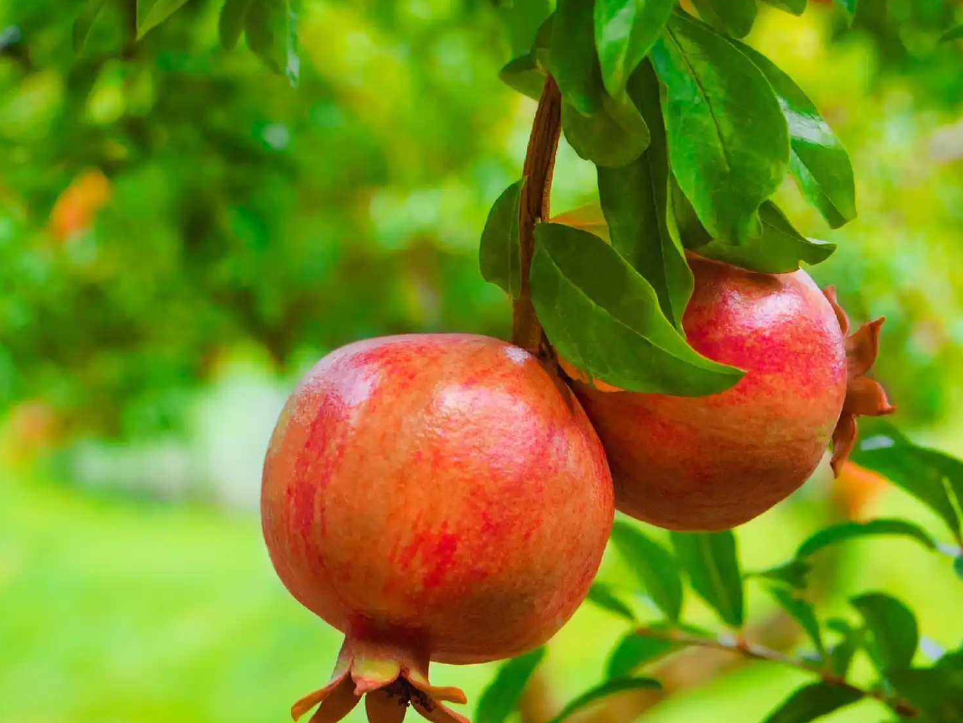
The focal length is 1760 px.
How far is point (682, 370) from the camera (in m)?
0.407
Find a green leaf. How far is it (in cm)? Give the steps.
Position in the image: (649, 207)
Opposite edges: (634, 72), (679, 330)
Size in pixels = sqrt((679 - 634)^2 + (330 - 72)^2) = 262 px
Physical size: about 6.5 cm
Depth = focal length * physical size / size in pixels = 1760 * 6.5 / 262 = 43.7 cm
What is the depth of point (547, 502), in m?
0.414
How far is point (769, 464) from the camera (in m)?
0.443
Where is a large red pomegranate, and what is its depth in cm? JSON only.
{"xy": [429, 515], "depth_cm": 40.8}
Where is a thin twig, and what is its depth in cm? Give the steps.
Position in the image: (535, 209)
Opposite edges: (523, 345), (550, 77)
Size in pixels = sqrt((550 - 523)^2 + (345 - 77)^2) = 269 px
Physical size: about 6.8 cm
Depth = focal length * physical size / size in pixels = 1760 * 6.8 / 269 = 44.5 cm
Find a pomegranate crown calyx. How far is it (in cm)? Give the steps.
Position in the image: (858, 383)
Opposite edges: (833, 288), (836, 476)
Size in pixels = sqrt((836 - 833)^2 + (476 - 288)^2) = 188 px
Physical size: about 5.2 cm
Depth = focal length * physical size / size in pixels = 1760 * 5.2 / 188 = 48.7 cm
